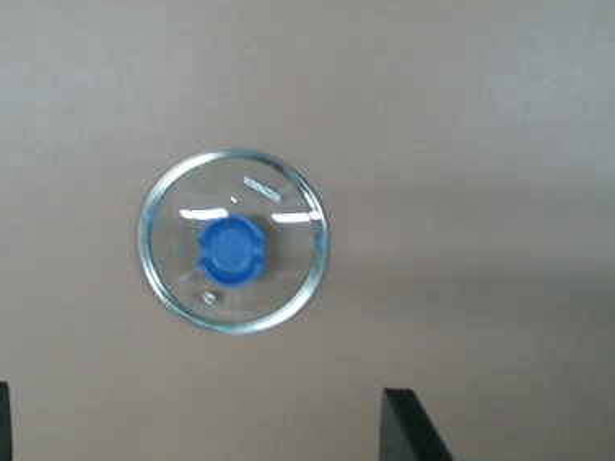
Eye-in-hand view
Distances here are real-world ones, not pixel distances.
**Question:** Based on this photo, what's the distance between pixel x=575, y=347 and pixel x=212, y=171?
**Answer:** 14.8 inches

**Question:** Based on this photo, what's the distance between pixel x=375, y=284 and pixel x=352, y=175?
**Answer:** 4.1 inches

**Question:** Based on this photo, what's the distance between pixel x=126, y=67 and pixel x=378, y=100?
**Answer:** 9.1 inches

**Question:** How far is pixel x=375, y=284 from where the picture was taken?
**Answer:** 23.6 inches

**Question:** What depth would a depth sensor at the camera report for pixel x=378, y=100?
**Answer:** 22.6 inches

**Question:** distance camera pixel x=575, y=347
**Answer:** 24.6 inches

